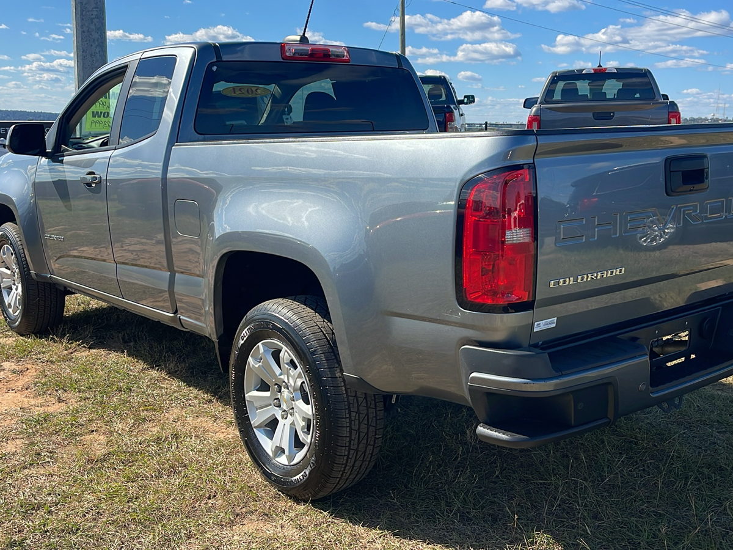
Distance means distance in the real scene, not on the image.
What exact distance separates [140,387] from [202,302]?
1.21 m

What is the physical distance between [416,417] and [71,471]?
5.50ft

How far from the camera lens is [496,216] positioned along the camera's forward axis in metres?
2.29

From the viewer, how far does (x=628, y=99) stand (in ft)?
34.4

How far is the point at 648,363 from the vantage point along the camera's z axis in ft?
8.33

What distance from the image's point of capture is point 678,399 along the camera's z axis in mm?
3047

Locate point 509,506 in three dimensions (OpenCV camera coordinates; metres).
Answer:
(0.59, 0.95, 3.04)

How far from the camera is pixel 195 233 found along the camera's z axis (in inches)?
137

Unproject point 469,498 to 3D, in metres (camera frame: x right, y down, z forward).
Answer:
(0.43, 0.94, 3.09)

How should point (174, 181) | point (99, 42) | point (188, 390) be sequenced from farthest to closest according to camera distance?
point (99, 42), point (188, 390), point (174, 181)

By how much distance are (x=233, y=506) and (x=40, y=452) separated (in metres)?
1.15

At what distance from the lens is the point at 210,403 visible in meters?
4.25

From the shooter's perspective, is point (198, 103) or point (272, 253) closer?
point (272, 253)

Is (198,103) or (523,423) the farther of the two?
(198,103)

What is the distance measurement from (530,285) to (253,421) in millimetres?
1541

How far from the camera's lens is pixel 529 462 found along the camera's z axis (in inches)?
133

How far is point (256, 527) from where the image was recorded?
2.96m

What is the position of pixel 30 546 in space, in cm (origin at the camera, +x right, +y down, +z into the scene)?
(-127, 103, 285)

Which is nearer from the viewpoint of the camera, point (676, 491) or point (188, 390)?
point (676, 491)

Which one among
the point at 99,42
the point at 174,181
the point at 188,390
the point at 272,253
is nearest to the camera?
the point at 272,253

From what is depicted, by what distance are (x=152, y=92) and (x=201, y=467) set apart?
197cm

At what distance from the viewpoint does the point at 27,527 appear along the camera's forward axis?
2.96m

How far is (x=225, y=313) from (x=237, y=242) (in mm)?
520
